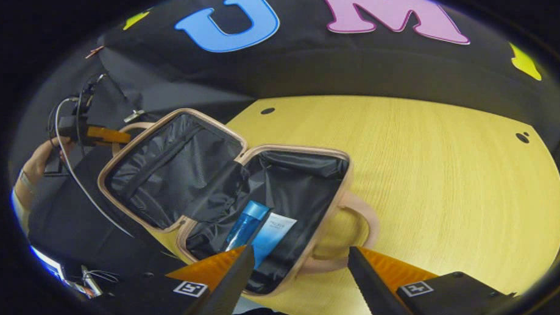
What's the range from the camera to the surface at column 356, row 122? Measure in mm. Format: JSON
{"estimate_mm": 460}
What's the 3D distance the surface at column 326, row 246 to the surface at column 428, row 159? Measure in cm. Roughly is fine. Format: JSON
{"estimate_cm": 30}
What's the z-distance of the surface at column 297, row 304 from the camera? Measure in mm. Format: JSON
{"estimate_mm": 190}
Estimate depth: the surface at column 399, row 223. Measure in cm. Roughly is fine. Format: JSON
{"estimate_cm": 24}
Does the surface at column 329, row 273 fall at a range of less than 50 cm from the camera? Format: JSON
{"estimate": true}
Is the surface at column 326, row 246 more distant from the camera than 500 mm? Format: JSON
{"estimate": false}
